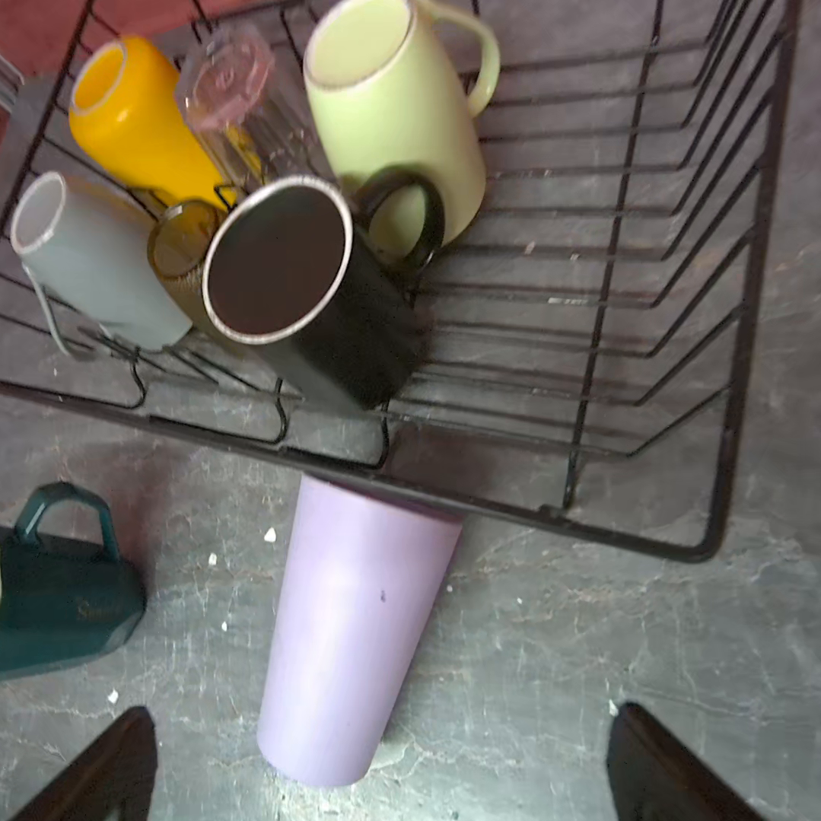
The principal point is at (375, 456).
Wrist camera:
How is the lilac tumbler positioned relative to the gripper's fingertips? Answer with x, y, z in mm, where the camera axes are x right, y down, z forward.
-2, -8, 134

